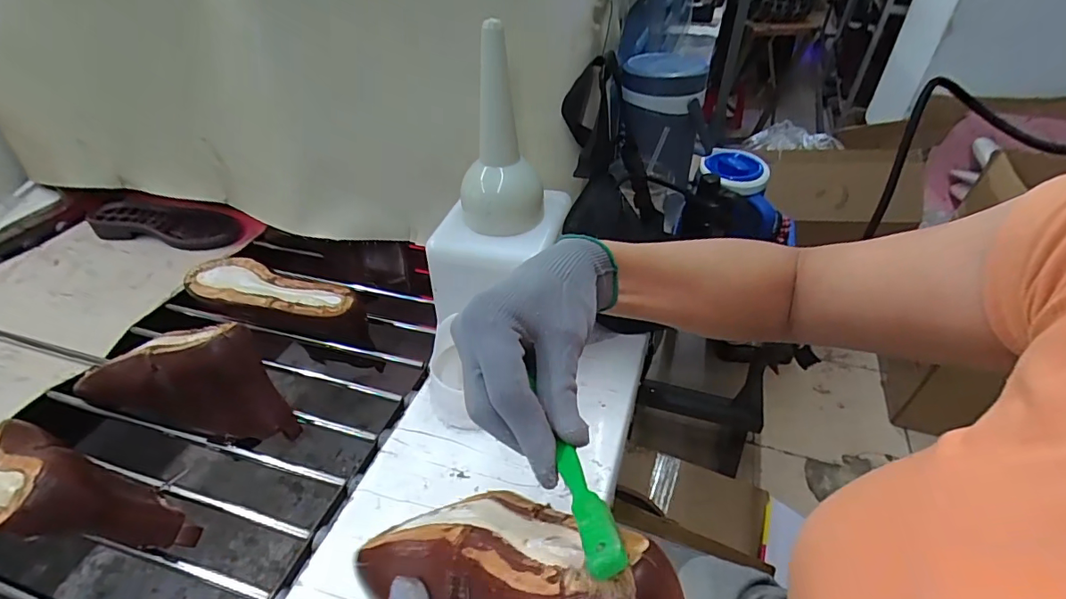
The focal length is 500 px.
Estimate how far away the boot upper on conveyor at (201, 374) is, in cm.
56.5
